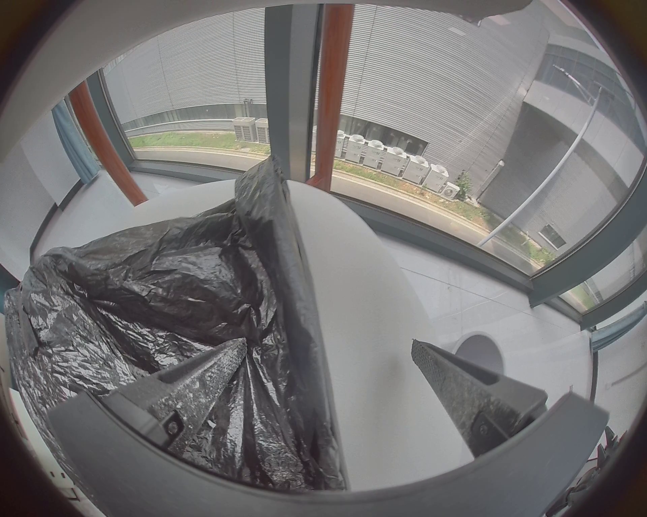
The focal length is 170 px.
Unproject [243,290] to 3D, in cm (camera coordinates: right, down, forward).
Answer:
(-5.1, 2.0, 10.6)

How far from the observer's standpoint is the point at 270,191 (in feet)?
0.30

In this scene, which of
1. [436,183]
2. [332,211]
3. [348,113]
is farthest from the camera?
[436,183]

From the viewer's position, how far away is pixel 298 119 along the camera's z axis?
399mm

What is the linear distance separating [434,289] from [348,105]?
2.274 feet

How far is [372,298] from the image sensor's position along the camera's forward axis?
119mm

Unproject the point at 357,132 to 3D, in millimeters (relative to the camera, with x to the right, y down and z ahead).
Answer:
(108, -391, 460)

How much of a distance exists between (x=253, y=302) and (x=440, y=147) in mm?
613

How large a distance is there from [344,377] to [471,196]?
2.314 ft

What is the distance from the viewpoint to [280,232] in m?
0.08

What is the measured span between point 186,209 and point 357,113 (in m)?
0.52

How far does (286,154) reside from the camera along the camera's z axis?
1.491 feet

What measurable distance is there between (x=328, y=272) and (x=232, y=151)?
82.8 centimetres

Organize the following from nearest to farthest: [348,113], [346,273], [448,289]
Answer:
[346,273], [348,113], [448,289]

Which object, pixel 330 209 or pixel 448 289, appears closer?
pixel 330 209

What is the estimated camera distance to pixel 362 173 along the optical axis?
57.9 cm

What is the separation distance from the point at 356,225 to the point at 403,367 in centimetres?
11.7

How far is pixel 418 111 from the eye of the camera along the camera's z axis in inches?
13.73

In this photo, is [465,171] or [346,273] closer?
[346,273]

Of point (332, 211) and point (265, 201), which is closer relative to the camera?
point (265, 201)

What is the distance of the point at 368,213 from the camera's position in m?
0.67

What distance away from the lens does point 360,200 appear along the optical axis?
68.3 cm

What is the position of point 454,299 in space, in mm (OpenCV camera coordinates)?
(527, 161, 588)
